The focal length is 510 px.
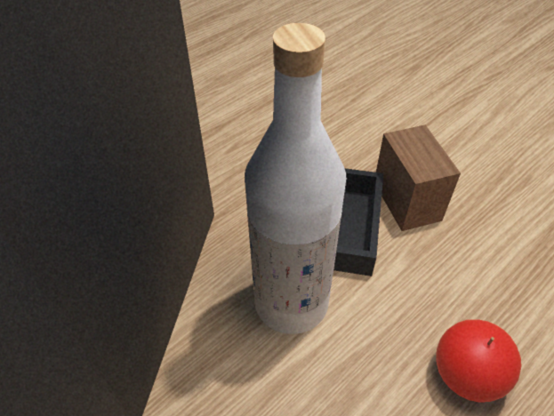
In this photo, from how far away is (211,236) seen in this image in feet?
1.900

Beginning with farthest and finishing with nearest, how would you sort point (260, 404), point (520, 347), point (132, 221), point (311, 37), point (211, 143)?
1. point (211, 143)
2. point (520, 347)
3. point (260, 404)
4. point (132, 221)
5. point (311, 37)

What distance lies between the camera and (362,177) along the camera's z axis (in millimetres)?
593

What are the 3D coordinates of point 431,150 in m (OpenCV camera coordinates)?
(0.166, -0.062, 0.550)

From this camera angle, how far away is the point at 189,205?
0.499 meters

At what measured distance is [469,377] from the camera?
42.1 centimetres

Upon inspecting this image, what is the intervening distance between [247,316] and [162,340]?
87 millimetres

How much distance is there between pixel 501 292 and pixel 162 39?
0.410 m

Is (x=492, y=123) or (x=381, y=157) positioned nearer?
(x=381, y=157)

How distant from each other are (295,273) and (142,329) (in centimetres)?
13.4

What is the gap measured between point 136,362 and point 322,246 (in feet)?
0.587

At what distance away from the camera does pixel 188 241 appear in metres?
0.513

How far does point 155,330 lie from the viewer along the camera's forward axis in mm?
453

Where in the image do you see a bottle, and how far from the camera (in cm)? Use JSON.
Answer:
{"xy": [294, 191], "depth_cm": 35.1}

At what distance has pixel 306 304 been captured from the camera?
0.460 metres

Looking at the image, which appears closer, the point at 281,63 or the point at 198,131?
the point at 281,63

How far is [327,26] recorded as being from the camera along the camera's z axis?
33.73 inches

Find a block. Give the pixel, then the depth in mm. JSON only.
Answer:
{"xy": [415, 177], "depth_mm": 526}

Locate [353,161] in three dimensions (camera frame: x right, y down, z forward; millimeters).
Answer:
(98, -60, 653)
